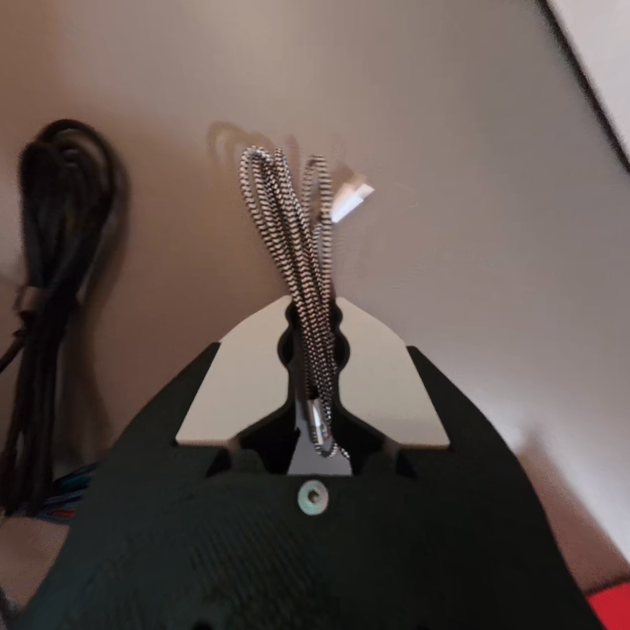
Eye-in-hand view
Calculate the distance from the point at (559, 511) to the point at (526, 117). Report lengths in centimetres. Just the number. 23.2
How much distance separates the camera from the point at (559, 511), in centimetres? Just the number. 16.9
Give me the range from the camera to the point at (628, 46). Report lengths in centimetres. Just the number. 11.8
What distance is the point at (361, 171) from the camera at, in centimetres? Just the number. 13.6
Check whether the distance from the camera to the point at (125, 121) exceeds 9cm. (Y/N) Y
